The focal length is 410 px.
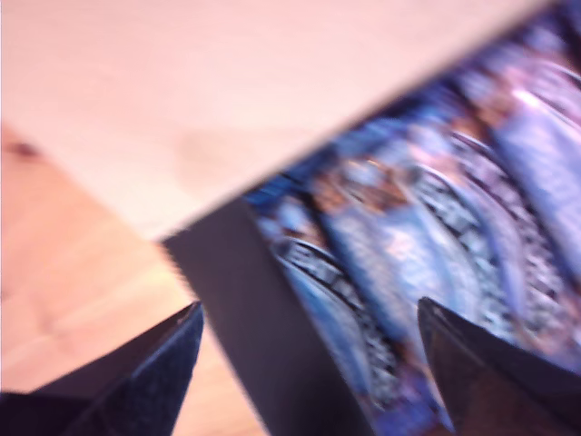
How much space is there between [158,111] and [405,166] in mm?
94

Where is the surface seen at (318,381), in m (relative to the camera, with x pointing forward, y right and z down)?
(0.180, 0.009, 0.069)

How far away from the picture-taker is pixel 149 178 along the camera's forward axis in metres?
0.169

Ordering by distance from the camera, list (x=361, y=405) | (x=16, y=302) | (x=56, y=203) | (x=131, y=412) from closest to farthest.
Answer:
(x=131, y=412)
(x=361, y=405)
(x=56, y=203)
(x=16, y=302)

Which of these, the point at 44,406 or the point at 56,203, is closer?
the point at 44,406

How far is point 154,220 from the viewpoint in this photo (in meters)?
0.183

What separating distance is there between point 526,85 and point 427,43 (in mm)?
51

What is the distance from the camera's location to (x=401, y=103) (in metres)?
0.157

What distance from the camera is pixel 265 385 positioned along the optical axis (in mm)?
188

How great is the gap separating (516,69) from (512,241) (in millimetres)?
66

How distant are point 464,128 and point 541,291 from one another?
0.072m

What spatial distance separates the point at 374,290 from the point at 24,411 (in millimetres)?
153

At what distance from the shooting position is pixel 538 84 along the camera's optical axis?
15.5 cm

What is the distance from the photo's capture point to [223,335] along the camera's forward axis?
0.190 m

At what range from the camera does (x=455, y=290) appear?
0.523 feet

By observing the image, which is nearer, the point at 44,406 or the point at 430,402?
the point at 44,406

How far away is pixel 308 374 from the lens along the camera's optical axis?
7.11 inches

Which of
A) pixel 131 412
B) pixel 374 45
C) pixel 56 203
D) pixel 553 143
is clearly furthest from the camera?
pixel 56 203

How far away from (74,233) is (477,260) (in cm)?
29.9

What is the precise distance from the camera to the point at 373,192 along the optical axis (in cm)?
16.4

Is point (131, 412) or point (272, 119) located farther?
point (272, 119)

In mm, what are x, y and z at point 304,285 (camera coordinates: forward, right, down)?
(191, 4, 29)

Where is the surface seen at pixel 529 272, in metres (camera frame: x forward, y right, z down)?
(0.165, 0.093, 0.020)
